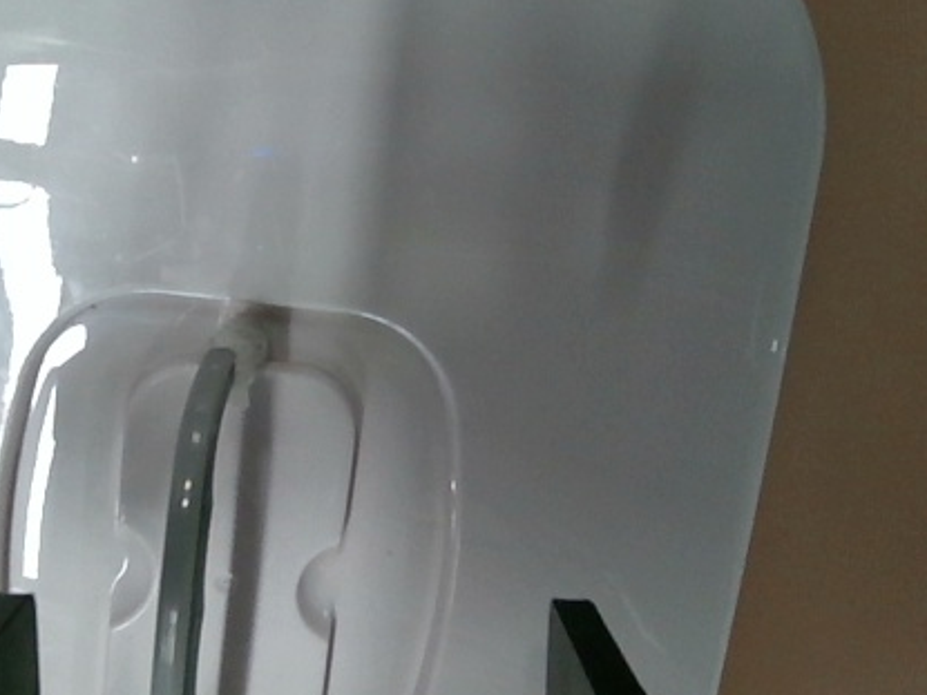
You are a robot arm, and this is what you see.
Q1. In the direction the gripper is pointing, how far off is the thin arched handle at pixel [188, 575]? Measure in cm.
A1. Approx. 3.0cm.

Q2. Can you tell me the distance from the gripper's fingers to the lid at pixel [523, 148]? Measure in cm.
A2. My estimate: 11.6cm.

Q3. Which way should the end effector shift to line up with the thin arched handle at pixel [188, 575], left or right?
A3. Left, judging by the image.

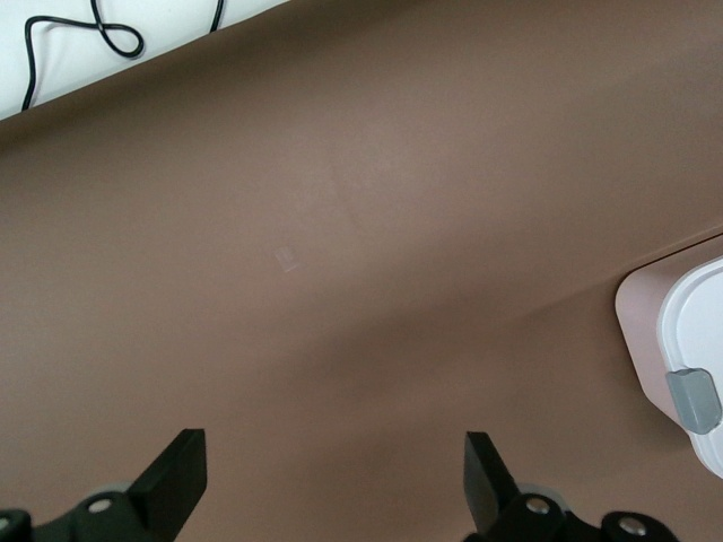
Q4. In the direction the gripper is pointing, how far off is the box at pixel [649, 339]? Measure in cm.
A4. Approx. 29.1cm.

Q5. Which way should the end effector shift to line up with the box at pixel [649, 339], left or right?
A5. Right, judging by the image.

